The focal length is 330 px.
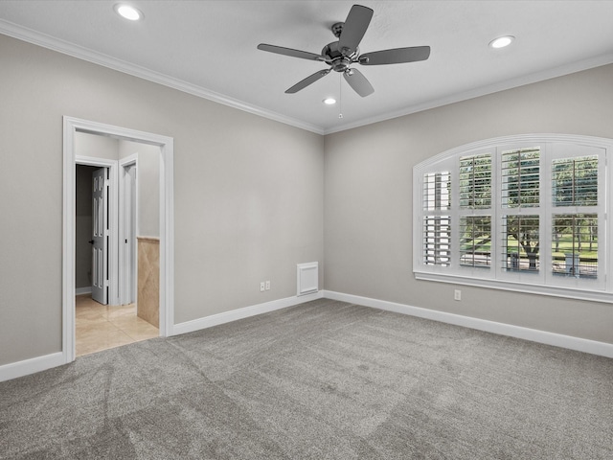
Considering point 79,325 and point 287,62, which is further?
point 79,325

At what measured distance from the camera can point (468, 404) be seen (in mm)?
2283

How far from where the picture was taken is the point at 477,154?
3854 millimetres

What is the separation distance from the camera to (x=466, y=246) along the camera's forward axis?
156 inches

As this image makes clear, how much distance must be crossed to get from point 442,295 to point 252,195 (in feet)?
9.13

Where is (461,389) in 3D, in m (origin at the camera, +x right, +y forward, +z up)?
(1.18, 2.49, -1.21)

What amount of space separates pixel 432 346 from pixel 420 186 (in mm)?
2039

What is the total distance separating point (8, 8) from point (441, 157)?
14.1 ft

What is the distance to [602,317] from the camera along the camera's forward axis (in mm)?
3104

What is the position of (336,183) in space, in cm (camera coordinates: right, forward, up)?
(49, 528, 75)

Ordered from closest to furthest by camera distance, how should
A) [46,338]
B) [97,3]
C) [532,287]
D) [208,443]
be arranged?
[208,443], [97,3], [46,338], [532,287]

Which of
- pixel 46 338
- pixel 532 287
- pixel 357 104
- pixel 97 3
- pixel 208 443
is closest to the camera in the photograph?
pixel 208 443

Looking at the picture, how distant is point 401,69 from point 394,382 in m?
2.91

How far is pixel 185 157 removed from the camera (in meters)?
3.70

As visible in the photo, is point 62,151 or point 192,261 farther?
point 192,261

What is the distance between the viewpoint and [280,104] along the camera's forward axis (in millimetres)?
4305

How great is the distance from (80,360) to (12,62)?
2.55 m

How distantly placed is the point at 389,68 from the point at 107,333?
4.19 metres

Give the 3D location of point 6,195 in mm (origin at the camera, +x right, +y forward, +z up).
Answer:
(-2378, 2594, 277)

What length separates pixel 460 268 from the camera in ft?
13.2

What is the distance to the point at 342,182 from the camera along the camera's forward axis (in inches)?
205

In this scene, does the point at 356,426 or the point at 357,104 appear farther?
the point at 357,104

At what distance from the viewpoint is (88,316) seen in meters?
4.43
